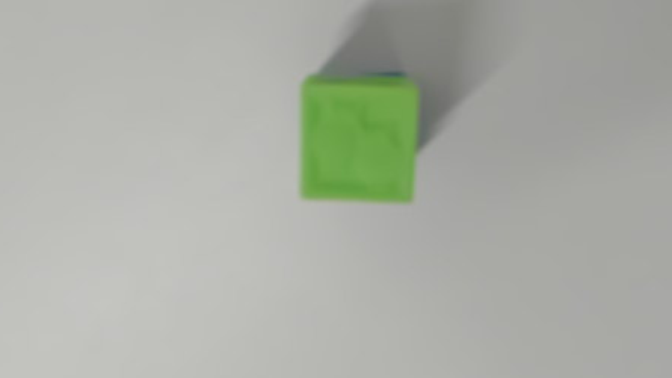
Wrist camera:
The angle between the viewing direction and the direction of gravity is 13 deg.
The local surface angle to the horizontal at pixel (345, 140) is 2 deg.
